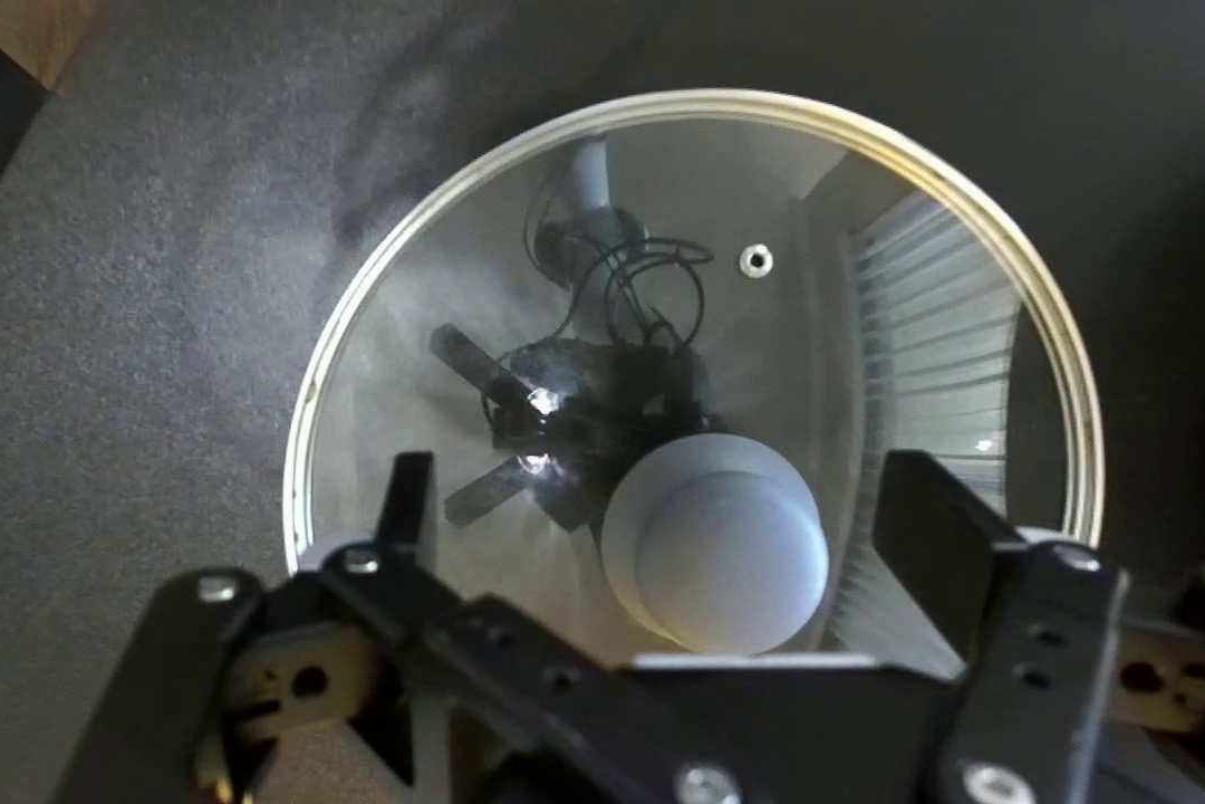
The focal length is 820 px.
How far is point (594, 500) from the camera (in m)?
0.27
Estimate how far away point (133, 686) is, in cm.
9.1
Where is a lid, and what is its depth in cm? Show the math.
Position in the image: (707, 264)
Endpoints: (308, 371), (1091, 380)
Apparent span = sqrt((1091 - 308)^2 + (380 - 371)^2) = 783 px
Physical span: about 25.1 cm
Distance = focal length * physical span / apparent span = 820 * 25.1 / 783 = 26.3 cm
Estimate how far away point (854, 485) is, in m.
0.27
